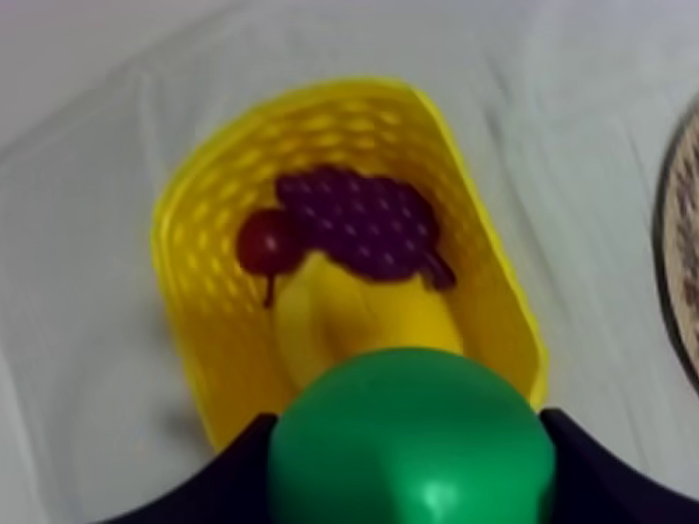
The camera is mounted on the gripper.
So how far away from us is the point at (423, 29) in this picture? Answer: Depth: 16.3 inches.
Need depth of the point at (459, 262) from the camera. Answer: Roughly 13.7 inches from the viewpoint.
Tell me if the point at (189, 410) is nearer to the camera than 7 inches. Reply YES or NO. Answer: NO
